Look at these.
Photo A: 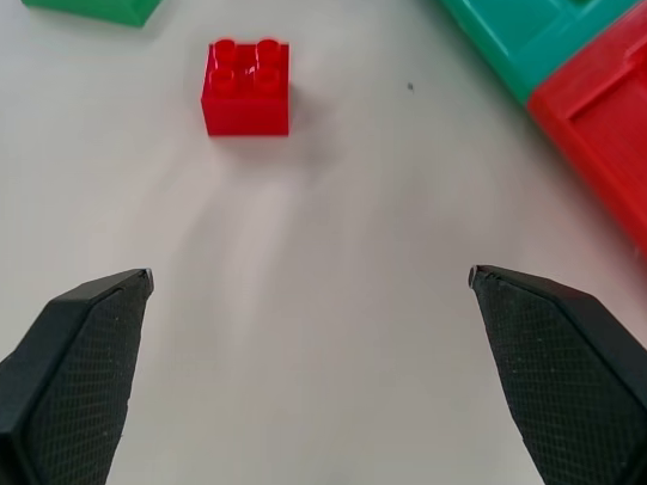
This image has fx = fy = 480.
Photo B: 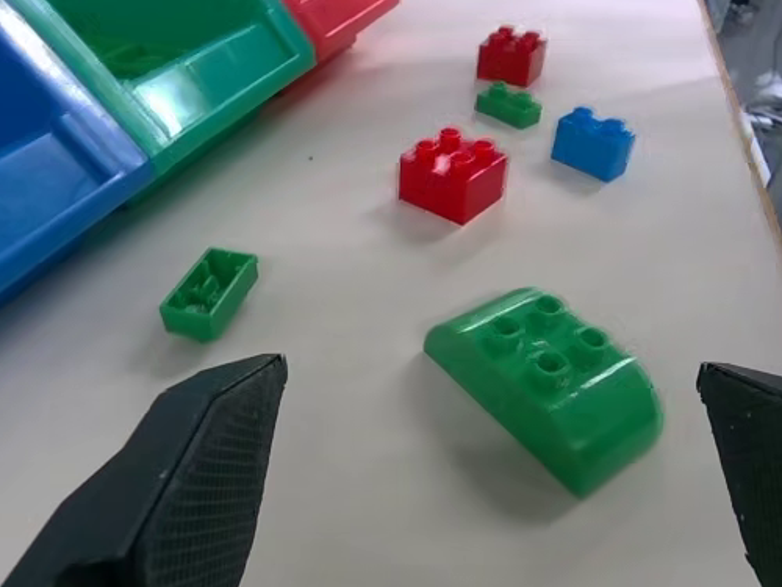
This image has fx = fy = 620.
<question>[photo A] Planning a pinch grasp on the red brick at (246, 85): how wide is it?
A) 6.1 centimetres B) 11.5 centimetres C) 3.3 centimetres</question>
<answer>C</answer>
